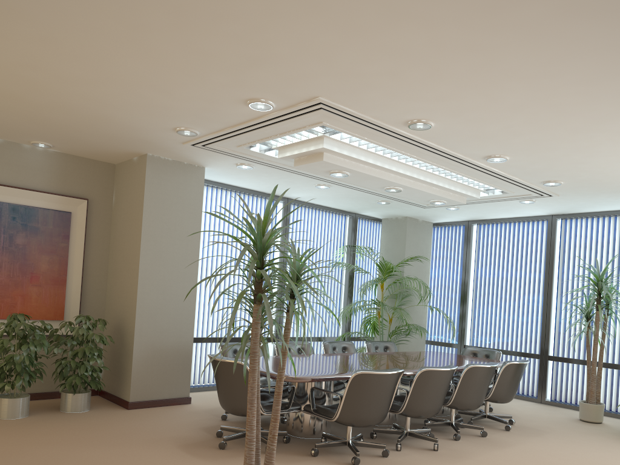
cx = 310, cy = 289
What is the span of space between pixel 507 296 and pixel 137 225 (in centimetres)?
622

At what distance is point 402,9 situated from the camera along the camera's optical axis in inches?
113

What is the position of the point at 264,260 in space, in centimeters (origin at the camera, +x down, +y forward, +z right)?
(-15, 286, -24)

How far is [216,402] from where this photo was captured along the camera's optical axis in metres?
6.99

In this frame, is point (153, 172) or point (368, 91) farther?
point (153, 172)

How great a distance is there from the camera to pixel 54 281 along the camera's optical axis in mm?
6531

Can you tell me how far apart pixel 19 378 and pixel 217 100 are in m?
3.51

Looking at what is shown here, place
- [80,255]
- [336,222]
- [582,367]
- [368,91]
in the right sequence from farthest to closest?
[336,222] → [582,367] → [80,255] → [368,91]

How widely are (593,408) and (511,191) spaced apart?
3155 millimetres

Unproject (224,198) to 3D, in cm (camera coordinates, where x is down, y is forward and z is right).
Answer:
(-136, 798, -128)

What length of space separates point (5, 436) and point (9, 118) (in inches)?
121

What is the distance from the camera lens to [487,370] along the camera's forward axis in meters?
5.86

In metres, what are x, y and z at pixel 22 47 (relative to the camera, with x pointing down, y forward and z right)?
(-1.65, 3.65, -1.97)

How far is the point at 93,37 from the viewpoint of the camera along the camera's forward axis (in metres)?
3.44

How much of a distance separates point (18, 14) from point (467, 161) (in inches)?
170

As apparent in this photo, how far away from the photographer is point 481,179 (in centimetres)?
655

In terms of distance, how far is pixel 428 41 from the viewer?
3198 millimetres

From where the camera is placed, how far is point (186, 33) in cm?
330

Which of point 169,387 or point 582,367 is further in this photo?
point 582,367

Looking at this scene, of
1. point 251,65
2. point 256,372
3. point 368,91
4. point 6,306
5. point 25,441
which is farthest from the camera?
point 6,306

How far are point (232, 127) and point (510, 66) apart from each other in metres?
2.63

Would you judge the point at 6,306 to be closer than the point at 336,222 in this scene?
Yes

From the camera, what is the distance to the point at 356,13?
2.93 m
